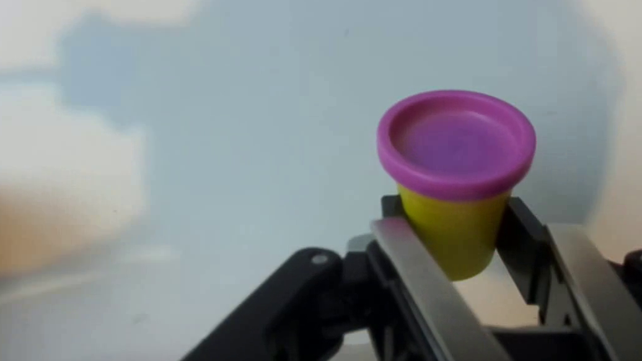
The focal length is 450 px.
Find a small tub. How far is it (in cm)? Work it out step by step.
Pixel: (458, 150)
Edges: (429, 91), (498, 227)
Span in pixels = sqrt((498 - 429)^2 + (227 - 91)^2) = 153 px
Actual span ≈ 4.8 cm
Depth = focal length * actual span / span in pixels = 450 * 4.8 / 153 = 14.1 cm
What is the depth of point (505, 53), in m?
0.233
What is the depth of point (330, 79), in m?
0.220
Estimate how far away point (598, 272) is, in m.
0.100
